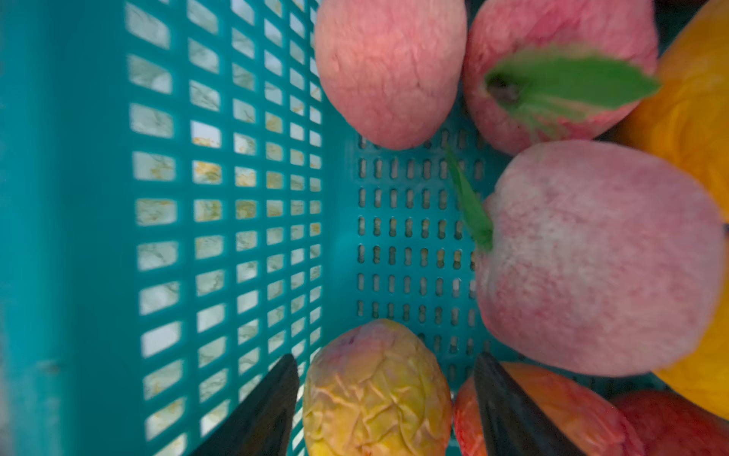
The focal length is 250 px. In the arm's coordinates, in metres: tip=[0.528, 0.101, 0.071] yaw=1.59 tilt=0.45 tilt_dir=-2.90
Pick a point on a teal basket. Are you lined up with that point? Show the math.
Teal basket: pixel (213, 230)
Going straight down, the gripper lands at: (383, 352)
Offset right in the image ≈ -0.051 m
Offset up in the image ≈ 0.048 m
Image right, in the arm's axes = (cos(yaw), sin(yaw)) = (cos(1.59), sin(1.59)) = (-0.019, 1.000)
Image up, in the arm's axes = (-sin(yaw), cos(yaw)) = (-1.000, -0.019)
Move = offset right × image right + offset up × image up = -0.051 × (-0.019, 1.000) + 0.048 × (-1.000, -0.019) = (-0.047, -0.052) m
Target = tip + move = (0.528, 0.101) + (-0.047, -0.052) = (0.481, 0.049) m
Distance to move = √((-0.047)² + (-0.052)²) = 0.070 m
Lined up (within 0.02 m)? 0.070 ≥ 0.02, so no
